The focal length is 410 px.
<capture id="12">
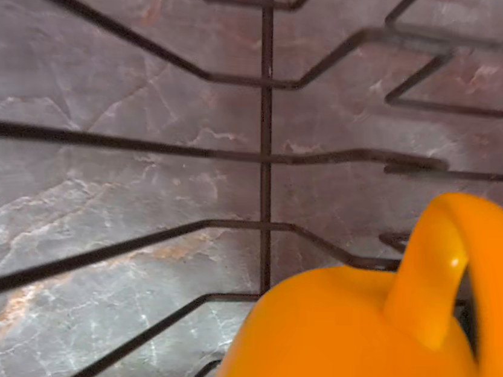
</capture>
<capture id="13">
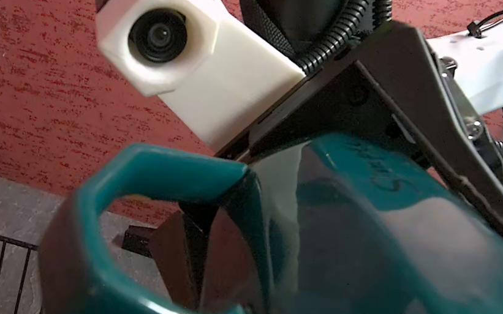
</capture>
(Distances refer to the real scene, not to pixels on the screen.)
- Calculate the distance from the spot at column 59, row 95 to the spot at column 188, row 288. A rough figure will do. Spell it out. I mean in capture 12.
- Nine centimetres.
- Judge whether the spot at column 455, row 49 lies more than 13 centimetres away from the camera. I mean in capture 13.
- Yes.
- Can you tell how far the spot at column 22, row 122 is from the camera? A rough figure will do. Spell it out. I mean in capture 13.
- Seventy-five centimetres.
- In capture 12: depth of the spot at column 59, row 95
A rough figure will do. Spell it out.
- Eighteen centimetres.
